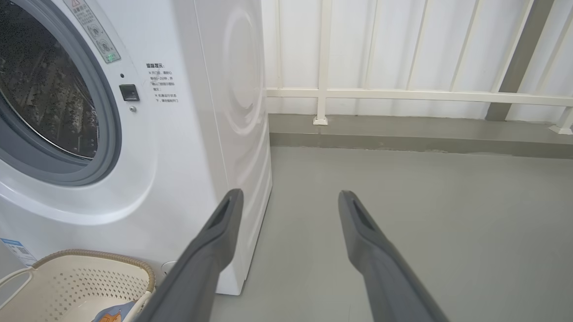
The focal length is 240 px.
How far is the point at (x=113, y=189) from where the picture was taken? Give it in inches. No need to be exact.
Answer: 15
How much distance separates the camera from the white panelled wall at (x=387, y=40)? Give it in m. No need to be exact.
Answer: 0.90
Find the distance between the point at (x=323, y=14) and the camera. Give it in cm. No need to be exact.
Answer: 82
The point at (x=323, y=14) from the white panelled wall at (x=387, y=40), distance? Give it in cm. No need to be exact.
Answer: 28
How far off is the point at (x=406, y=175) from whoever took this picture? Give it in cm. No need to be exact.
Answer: 83
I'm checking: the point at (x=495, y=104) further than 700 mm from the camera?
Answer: Yep
